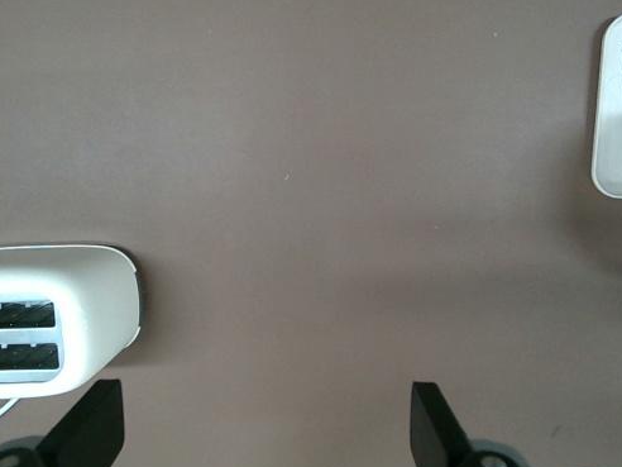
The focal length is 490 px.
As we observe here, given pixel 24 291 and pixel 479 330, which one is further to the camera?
pixel 479 330

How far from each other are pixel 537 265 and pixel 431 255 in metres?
0.135

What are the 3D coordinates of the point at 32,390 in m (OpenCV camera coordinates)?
(-0.273, 0.153, 0.471)

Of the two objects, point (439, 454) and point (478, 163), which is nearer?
point (439, 454)

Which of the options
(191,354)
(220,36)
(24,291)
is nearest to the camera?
(24,291)

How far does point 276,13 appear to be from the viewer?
0.585m

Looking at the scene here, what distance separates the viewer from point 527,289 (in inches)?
24.67

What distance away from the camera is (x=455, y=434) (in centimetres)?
11.9

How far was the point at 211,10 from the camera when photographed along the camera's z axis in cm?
58.2

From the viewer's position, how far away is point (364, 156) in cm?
60.5

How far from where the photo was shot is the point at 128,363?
2.050ft

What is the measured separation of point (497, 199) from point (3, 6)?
0.650 metres

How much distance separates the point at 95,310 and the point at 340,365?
30.7 centimetres

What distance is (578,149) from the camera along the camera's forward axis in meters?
0.610

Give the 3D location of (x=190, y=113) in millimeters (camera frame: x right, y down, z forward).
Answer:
(-148, -147, 594)

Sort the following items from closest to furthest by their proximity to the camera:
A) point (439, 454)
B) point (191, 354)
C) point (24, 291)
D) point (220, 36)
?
point (439, 454)
point (24, 291)
point (220, 36)
point (191, 354)

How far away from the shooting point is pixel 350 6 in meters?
0.586

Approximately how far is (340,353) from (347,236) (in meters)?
0.151

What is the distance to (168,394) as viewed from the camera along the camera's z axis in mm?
630

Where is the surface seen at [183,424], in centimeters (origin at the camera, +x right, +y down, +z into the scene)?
(-16.6, 24.8, 63.5)

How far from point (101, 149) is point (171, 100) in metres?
0.106

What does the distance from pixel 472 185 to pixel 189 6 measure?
16.10 inches

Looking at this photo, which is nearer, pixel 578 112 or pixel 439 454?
pixel 439 454
